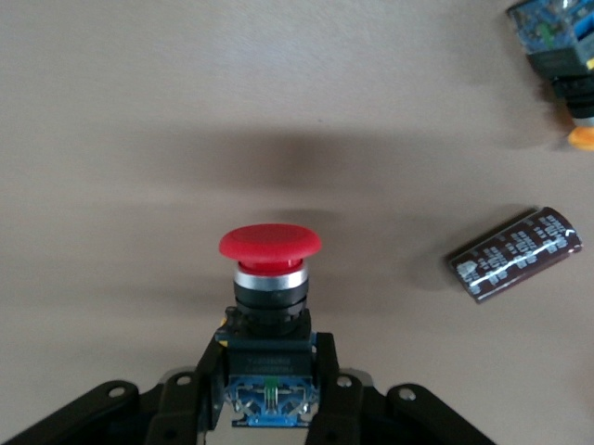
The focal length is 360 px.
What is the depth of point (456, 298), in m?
0.231
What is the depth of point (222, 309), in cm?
23.8
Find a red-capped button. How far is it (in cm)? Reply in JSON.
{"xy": [266, 249], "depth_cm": 13.0}
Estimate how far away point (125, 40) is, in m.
0.181
